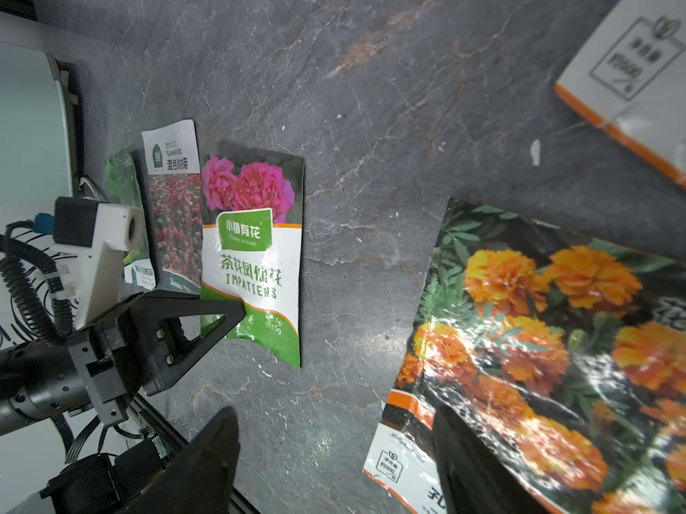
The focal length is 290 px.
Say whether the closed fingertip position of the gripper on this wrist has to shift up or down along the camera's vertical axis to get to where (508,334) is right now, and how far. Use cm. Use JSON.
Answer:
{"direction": "up", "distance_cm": 1.9}

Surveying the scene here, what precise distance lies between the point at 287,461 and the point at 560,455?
22.3 cm

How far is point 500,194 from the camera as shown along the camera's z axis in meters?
0.121

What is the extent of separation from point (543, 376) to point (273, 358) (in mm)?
193

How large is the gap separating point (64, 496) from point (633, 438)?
604mm

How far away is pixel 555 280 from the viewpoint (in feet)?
0.370

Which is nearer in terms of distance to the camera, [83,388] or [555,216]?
[555,216]

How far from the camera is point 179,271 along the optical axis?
1.075 feet

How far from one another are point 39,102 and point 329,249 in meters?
0.521

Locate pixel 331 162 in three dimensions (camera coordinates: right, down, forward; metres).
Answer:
(-0.007, -0.052, 0.171)

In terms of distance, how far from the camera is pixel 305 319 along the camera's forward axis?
21.1cm

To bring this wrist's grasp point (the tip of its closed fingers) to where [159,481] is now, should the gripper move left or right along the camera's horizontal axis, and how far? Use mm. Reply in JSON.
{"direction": "left", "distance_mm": 40}

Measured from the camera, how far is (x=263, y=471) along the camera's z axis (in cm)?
29.7

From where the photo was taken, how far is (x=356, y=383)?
19.2cm

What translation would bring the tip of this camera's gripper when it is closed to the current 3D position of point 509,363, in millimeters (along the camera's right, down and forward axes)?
(74, -7, 33)

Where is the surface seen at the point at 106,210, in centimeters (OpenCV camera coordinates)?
(-16.9, -3.1, 20.1)

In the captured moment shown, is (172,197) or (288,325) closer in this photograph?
(288,325)

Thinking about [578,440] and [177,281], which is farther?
[177,281]

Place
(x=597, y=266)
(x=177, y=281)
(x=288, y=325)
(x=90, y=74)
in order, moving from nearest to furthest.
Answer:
1. (x=597, y=266)
2. (x=288, y=325)
3. (x=177, y=281)
4. (x=90, y=74)

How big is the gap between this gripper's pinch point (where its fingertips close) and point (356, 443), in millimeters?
130

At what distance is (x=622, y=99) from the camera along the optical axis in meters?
0.093

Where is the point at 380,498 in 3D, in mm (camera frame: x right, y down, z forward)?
(26, 154, 198)

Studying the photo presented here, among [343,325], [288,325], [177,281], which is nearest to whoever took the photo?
[343,325]

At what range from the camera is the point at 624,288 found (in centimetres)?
10.1

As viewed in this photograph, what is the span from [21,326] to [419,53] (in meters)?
0.836

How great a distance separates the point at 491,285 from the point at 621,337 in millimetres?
44

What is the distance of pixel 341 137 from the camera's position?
16.3 centimetres
